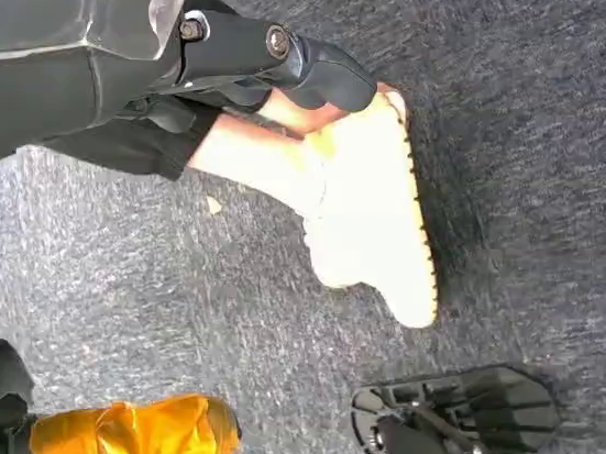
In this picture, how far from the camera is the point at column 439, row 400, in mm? Roughly 572 mm.
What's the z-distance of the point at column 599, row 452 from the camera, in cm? Roughly 52 cm.
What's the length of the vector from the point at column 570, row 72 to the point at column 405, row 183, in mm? Roughly 232 mm.
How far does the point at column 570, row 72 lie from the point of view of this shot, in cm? Roughly 53 cm.
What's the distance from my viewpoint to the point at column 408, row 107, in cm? Roughly 61 cm.
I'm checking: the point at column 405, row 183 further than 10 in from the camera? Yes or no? Yes.
